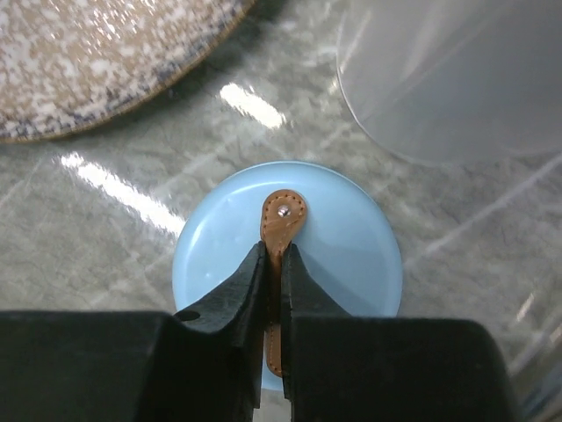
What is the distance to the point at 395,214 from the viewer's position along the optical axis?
17.3 cm

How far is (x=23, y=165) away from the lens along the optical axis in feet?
0.576

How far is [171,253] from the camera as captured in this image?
0.582ft

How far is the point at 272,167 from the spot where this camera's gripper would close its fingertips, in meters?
0.037

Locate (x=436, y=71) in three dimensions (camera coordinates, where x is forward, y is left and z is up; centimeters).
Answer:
(16.7, -7.3, 6.7)

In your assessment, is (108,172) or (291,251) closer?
(291,251)

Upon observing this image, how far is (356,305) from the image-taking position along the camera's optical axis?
152 mm

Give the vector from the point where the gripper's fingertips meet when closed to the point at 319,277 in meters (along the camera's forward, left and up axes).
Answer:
(0.002, -0.019, -0.011)

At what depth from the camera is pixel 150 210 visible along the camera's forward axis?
17.6cm

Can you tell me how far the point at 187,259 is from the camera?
0.153 meters

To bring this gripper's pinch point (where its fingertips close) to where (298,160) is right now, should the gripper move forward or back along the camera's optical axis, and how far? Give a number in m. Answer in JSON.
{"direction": "forward", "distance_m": 0.023}

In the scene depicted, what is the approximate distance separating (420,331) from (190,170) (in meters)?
0.157

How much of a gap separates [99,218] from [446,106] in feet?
0.601

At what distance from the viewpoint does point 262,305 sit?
0.122 meters

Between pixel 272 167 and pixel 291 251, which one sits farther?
pixel 272 167

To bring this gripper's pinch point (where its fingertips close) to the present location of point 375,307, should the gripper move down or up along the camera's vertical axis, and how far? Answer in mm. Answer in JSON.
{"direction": "down", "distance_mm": 25}

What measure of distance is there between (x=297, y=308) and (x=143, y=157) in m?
0.130

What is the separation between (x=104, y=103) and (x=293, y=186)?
9.3 centimetres

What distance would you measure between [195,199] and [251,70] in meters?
0.069

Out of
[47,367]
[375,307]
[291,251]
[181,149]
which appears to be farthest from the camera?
[181,149]

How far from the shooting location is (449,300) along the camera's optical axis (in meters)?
0.175

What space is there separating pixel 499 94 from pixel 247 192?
0.131m

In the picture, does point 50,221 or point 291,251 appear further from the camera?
point 50,221

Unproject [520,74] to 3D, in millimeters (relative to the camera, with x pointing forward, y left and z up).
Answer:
(166, -113, 65)

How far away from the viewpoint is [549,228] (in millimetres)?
171

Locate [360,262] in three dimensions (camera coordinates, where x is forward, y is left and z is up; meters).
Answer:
(0.150, -0.032, -0.023)

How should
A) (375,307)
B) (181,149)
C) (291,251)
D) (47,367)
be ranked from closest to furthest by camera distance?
(47,367) < (291,251) < (375,307) < (181,149)
